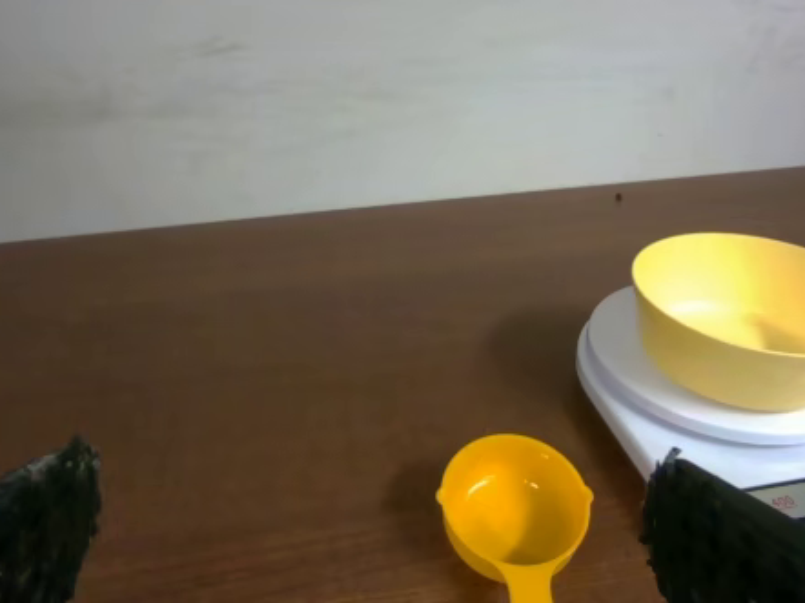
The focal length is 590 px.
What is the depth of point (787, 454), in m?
0.28
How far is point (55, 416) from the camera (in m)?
0.37
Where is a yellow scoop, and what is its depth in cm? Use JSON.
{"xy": [512, 494], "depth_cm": 28.0}
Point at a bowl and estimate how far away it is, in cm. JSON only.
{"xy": [767, 319], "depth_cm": 34.9}
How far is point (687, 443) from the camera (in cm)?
29.5
